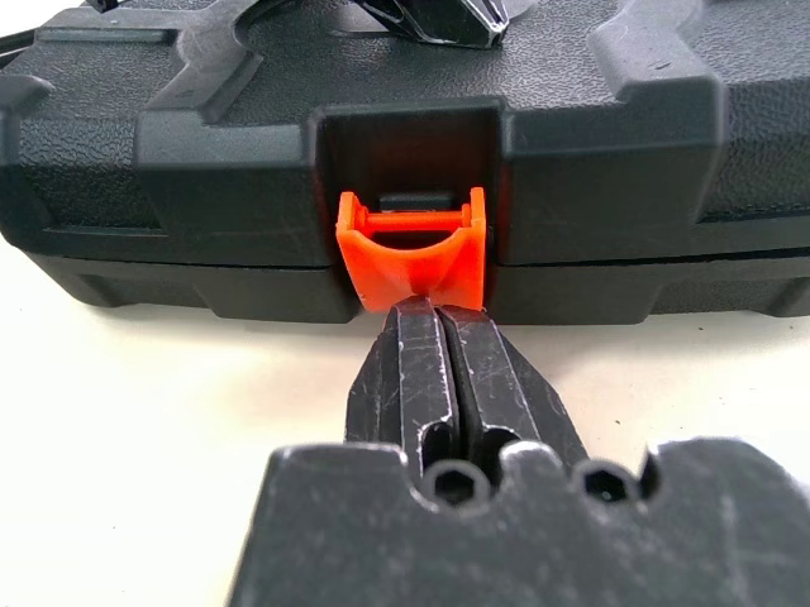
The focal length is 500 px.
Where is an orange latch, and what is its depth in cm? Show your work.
Location: (413, 254)
Edge pixels: (341, 250), (485, 249)
Apparent size = sqrt((485 - 341)**2 + (250 - 249)**2) = 144 px
Actual size ~ 2.7 cm
Depth = focal length * actual size / apparent size = 500 * 2.7 / 144 = 9.4 cm
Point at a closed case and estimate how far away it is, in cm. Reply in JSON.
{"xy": [151, 141], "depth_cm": 9.6}
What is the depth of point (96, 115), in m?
0.103
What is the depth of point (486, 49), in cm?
10.8
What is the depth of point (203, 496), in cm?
11.0
